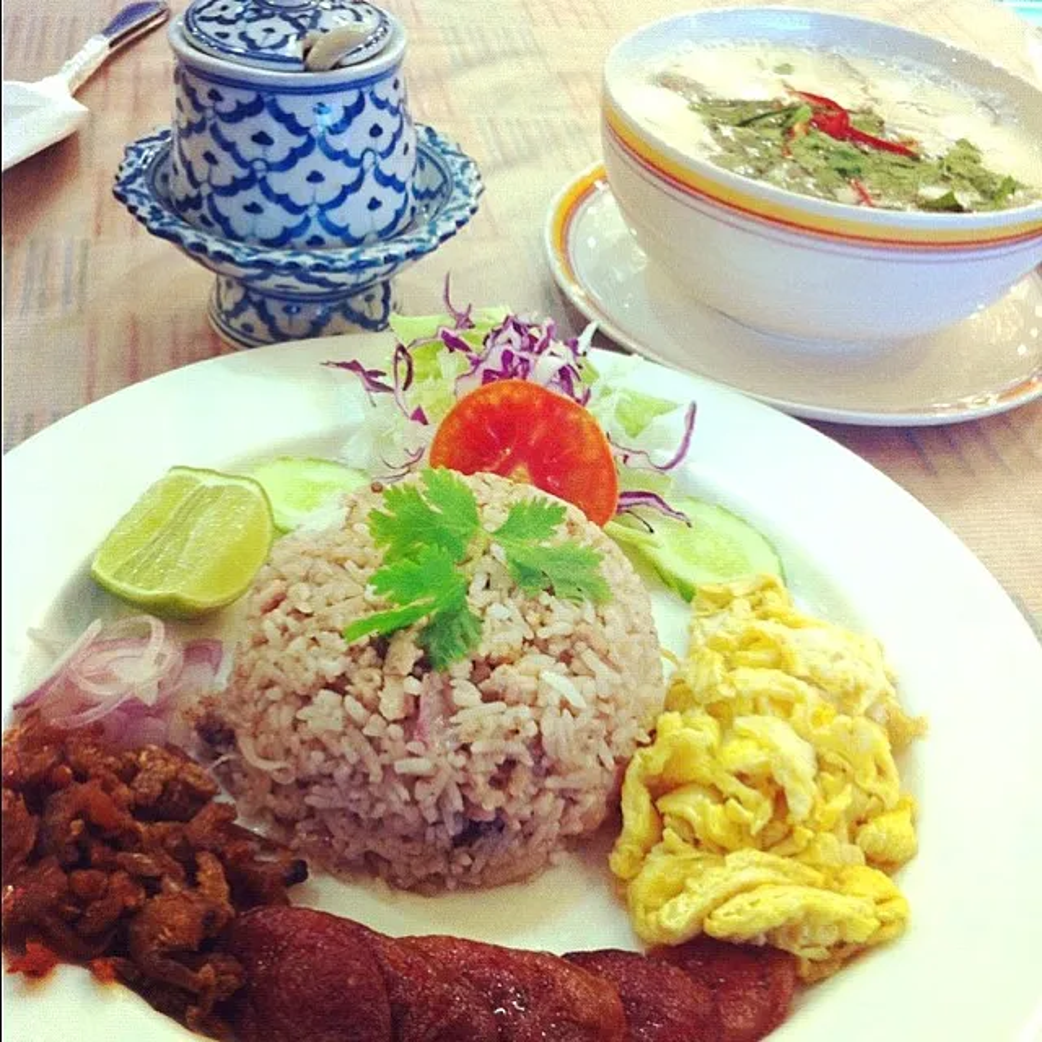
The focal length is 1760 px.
- Depth estimate for the sliced red onion at (124, 678), please. Use inches. A rough figure will do. Leave out the unit.
= 17
- Does the gap between the lens and the blue patterned ceramic stand at (303, 275) exceed 50 inches? Answer yes or no.
= no
- Distance between the cilantro sprig at (445, 551) and the shredded lettuce at (508, 357) please
Use inches. A rough figure will do. Leave out the unit.
= 4
- Is the tomato slice at (531, 445) in excess of 30 inches from the lens? Answer yes or no.
= no
- Give an estimate of the distance between the spot at (1023, 736) and the sliced red onion at (124, 678). Use inches. A rough figure will do. Leave out the unit.
= 9
